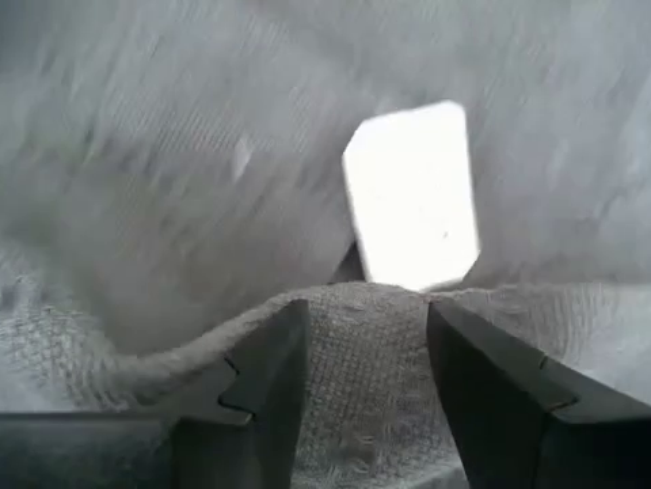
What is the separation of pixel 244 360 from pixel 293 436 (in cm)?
2.6

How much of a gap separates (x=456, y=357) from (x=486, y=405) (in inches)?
0.51

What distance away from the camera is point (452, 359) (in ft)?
0.292

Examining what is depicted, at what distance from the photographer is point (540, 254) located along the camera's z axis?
0.460 ft

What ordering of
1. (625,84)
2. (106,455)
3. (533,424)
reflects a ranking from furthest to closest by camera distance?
(625,84) → (533,424) → (106,455)

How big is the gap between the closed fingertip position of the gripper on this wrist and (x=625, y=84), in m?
0.113

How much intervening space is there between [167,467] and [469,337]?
6.1 centimetres

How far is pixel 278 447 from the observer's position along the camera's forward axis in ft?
0.239

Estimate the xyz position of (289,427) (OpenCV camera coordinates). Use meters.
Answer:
(-0.007, 0.034, 0.081)

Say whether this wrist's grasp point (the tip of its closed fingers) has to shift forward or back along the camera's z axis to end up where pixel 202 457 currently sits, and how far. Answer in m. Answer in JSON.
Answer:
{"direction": "back", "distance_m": 0.068}

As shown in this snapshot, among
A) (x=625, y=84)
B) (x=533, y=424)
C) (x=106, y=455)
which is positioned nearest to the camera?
(x=106, y=455)

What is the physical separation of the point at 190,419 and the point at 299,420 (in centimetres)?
5.8

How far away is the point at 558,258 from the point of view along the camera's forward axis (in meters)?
0.140

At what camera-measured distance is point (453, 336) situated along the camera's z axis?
0.287 feet

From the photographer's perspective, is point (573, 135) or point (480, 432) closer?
point (480, 432)

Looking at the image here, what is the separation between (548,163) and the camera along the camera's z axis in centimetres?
13.8

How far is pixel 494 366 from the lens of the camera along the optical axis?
72 mm

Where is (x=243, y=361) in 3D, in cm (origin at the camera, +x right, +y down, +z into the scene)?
(-1.3, 1.9, 7.1)

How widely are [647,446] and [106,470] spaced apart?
50mm

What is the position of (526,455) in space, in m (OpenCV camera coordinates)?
(0.029, 0.031, 0.063)

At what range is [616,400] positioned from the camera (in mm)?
60

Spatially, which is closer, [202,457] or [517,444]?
[202,457]

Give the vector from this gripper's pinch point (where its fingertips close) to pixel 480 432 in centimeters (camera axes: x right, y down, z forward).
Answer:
(1.5, 1.4, -3.2)

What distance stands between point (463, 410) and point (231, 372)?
46 mm

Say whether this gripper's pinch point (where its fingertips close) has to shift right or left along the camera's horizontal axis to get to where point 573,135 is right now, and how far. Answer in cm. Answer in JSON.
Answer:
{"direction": "right", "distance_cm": 6.7}

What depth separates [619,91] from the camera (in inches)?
5.42

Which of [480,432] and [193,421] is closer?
[193,421]
